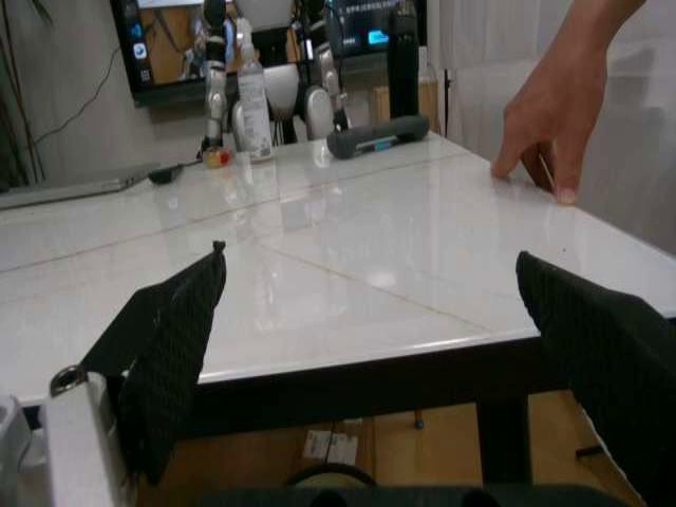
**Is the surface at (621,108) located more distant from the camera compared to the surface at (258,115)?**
Yes.

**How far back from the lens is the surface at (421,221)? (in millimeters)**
352 mm.

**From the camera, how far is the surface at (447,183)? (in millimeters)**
448 mm.

